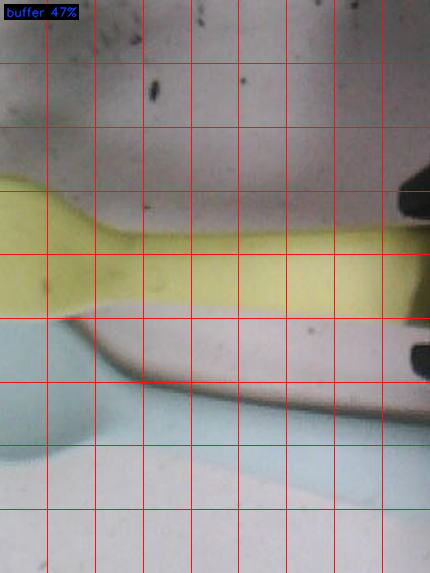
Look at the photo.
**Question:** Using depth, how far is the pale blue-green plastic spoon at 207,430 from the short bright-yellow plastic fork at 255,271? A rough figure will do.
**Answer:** Somewhere around 55mm.

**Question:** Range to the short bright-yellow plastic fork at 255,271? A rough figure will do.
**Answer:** The depth is 117mm.

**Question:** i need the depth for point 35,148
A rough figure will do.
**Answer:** About 167mm from the camera.

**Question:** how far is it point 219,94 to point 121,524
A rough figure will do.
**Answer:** Looks like 93mm.

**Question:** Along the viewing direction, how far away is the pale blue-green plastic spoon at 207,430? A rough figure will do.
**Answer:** I'd estimate 161mm.

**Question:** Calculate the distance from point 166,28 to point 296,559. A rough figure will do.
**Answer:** Roughly 114mm.

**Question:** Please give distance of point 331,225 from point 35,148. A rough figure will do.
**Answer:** About 64mm.

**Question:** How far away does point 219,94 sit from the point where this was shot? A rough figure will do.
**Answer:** Looks like 163mm.

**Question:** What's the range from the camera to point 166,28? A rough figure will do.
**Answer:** Maybe 163mm.

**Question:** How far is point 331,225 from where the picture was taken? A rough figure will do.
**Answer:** Point 331,225 sits about 159mm away.

